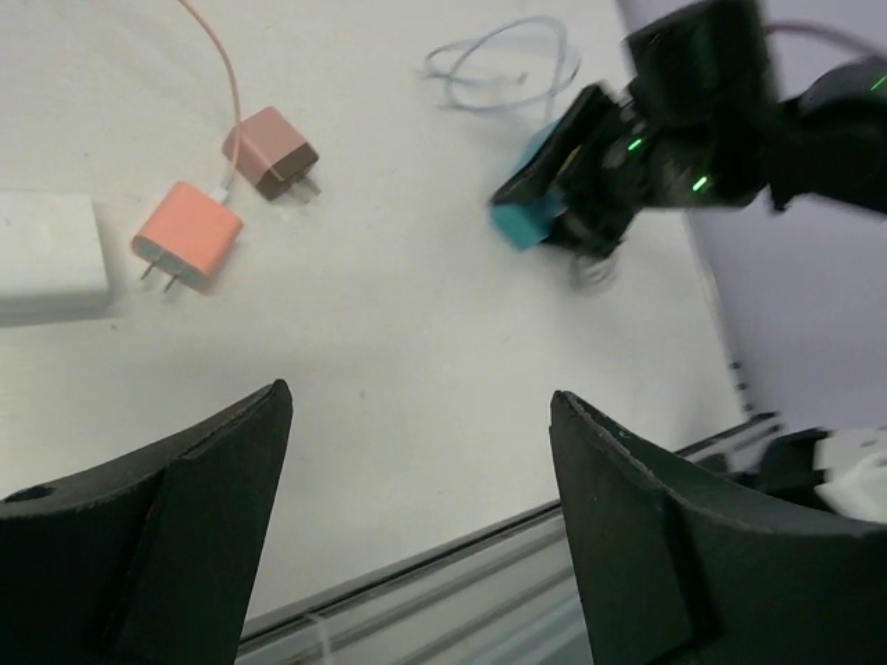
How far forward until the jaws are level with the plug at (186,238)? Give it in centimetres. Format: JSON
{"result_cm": 14.2}
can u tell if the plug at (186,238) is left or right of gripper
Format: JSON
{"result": "left"}
